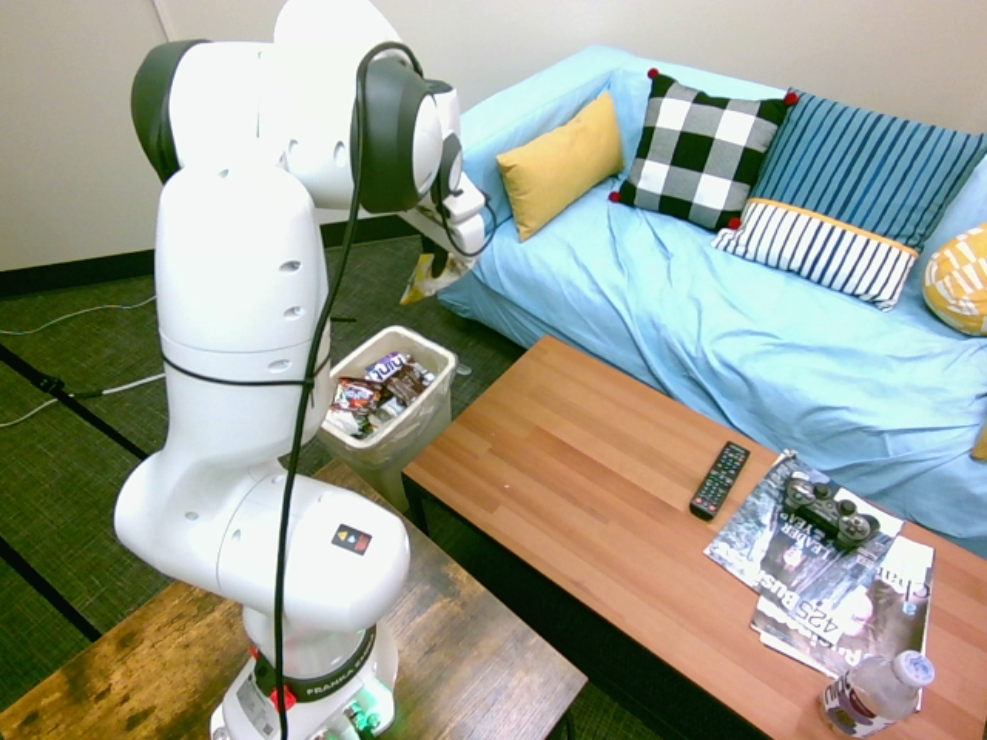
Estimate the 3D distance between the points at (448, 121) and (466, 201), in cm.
12.7
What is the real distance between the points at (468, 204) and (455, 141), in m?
0.11
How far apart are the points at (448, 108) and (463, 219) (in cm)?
16.7
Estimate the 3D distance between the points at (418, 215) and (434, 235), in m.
0.04
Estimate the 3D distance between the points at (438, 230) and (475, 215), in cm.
7.8
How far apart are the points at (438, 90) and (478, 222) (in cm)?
20.4
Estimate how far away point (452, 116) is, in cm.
85.3
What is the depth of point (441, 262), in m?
1.08
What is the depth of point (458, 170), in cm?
85.8
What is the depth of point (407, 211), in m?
1.04
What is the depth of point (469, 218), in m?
0.94
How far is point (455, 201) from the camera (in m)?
0.92
